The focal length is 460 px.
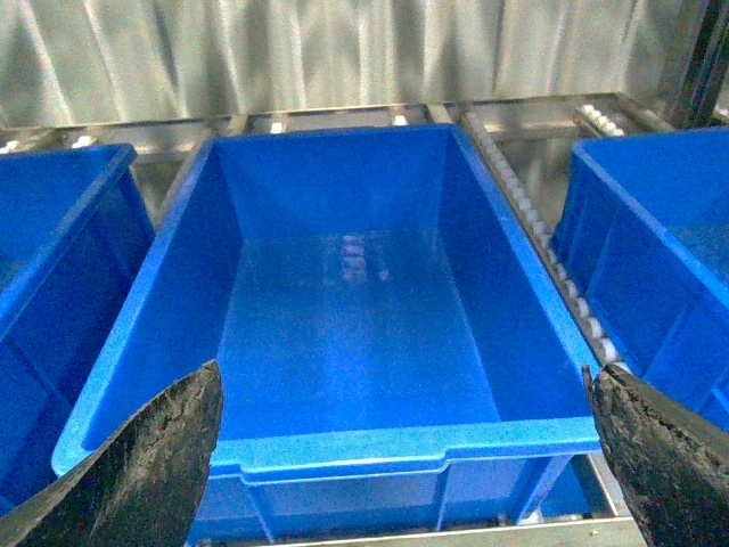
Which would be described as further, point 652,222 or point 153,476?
point 652,222

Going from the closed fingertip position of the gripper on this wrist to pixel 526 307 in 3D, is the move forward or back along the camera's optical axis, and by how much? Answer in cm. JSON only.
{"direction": "forward", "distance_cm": 31.1}

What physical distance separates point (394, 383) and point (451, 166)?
0.333 m

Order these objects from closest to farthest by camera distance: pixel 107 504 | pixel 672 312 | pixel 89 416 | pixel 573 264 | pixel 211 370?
1. pixel 107 504
2. pixel 211 370
3. pixel 89 416
4. pixel 672 312
5. pixel 573 264

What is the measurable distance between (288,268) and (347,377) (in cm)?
23.8

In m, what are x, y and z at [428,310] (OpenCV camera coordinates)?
(0.087, 0.043, 0.616)

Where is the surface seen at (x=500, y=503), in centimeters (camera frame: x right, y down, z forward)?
(10.9, 18.0, 36.2)

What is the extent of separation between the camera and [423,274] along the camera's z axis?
0.676 metres

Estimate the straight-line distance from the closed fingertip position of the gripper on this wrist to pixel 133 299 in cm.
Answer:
36.1

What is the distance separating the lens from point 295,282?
674mm

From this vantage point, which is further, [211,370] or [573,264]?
[573,264]

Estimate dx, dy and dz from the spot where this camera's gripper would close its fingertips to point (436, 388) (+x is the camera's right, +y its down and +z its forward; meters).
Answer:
(0.074, 0.101, 0.414)

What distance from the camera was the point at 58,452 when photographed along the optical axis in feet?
0.898

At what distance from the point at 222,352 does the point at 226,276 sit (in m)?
0.123

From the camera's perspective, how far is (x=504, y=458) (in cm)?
27.8

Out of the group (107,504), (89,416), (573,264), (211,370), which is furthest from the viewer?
(573,264)

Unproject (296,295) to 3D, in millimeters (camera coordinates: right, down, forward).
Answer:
(-97, 24, 649)

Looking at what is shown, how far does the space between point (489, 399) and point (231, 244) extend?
1.400 ft

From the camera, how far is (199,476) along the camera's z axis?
0.092 metres

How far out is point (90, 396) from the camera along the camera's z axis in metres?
0.308

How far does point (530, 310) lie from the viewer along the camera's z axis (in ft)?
1.330

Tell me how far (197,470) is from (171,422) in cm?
1.6

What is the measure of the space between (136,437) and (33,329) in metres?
0.421

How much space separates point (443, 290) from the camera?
2.118 feet

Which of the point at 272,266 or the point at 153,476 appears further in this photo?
the point at 272,266

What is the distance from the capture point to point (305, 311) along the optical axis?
62.2 centimetres

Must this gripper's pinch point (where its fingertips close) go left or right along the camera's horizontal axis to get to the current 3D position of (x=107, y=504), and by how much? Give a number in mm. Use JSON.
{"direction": "left", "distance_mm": 46}
